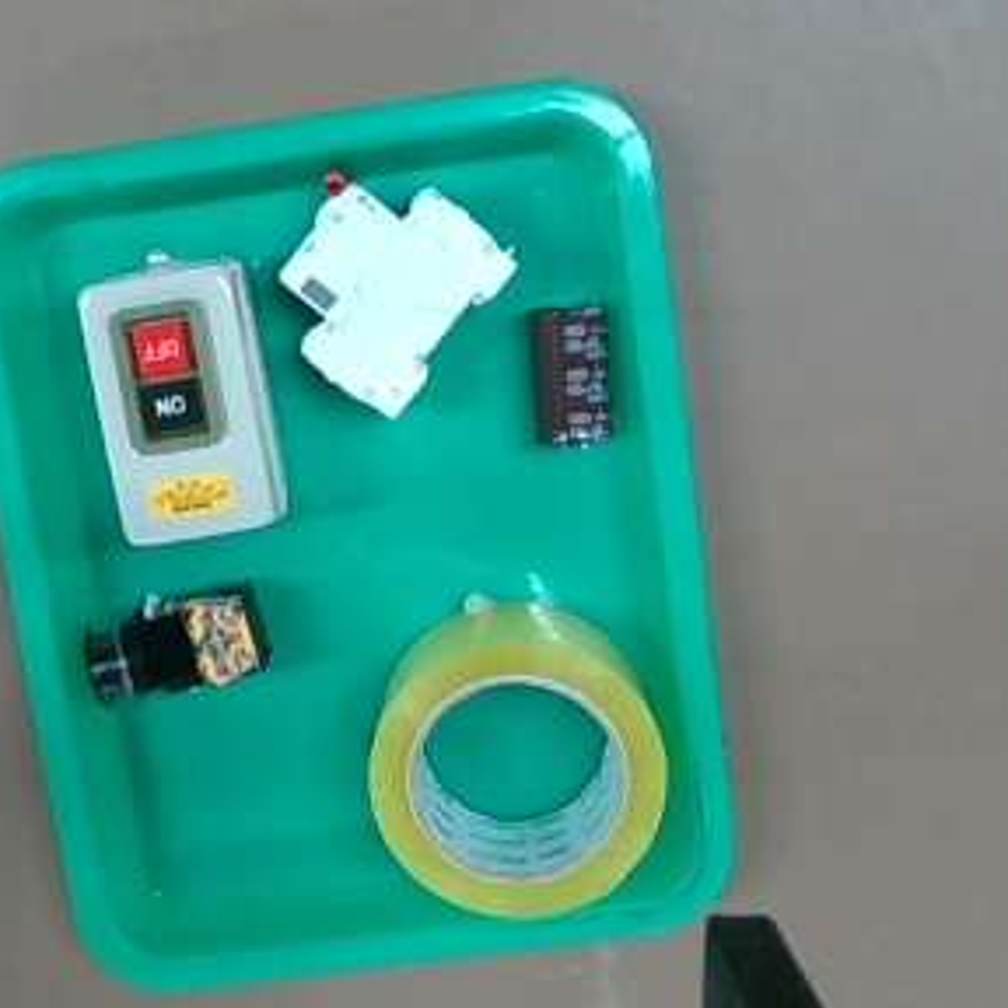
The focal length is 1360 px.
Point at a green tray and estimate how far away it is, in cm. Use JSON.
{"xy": [225, 855], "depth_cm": 56.6}
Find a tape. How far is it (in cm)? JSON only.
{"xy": [498, 866], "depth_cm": 52.1}
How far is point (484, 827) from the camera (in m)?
0.549
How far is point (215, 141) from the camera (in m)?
0.499
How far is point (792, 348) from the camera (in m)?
0.528
